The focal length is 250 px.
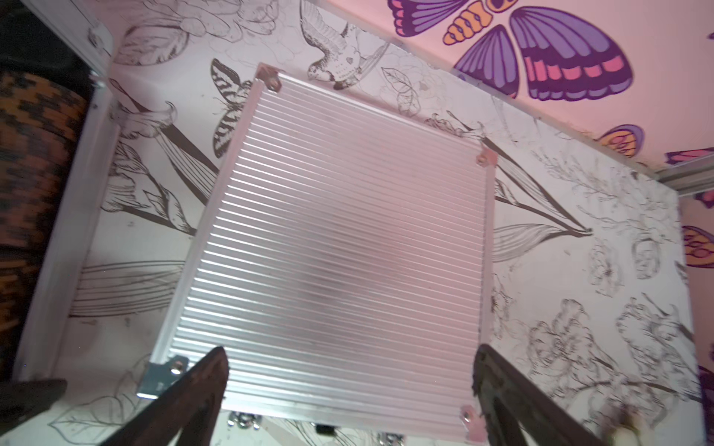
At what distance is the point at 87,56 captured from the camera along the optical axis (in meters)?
0.166

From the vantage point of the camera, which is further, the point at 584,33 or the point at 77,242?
the point at 584,33

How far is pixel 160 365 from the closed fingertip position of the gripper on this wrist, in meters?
0.120

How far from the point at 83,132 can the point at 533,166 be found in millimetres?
442

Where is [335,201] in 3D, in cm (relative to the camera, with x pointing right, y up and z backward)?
(-1.2, 1.3, -19.7)

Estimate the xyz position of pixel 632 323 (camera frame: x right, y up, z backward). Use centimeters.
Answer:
(33.1, -11.4, -29.4)

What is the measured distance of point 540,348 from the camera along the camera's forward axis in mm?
257

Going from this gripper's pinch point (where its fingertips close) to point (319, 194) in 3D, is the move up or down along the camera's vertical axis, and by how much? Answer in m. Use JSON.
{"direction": "up", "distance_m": 0.068}

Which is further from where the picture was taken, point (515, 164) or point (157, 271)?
point (515, 164)

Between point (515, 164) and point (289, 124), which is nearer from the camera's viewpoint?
point (289, 124)

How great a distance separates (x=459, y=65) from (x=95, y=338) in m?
0.460

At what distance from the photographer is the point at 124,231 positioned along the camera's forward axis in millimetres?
194

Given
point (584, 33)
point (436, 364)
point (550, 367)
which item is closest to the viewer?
point (436, 364)

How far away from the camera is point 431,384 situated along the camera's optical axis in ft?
0.550

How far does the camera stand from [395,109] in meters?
0.285

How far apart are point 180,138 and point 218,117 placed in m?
0.037

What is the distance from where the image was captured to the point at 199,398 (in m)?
0.078

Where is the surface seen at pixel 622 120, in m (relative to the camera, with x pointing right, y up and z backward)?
(0.377, 0.128, -0.346)

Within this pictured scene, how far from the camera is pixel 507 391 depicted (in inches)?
3.03

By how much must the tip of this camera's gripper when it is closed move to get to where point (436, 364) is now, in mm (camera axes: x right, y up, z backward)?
(58, -42, -76)

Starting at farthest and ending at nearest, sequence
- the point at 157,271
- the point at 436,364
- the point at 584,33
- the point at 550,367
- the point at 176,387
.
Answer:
the point at 584,33 → the point at 550,367 → the point at 157,271 → the point at 436,364 → the point at 176,387

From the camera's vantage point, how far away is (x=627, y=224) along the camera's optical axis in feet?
1.086

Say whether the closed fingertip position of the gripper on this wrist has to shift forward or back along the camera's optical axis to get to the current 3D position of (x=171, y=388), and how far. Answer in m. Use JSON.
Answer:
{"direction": "back", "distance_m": 0.022}

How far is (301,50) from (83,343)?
11.88 inches

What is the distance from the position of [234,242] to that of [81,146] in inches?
4.89

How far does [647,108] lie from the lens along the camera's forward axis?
0.325 meters

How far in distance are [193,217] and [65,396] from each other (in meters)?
0.132
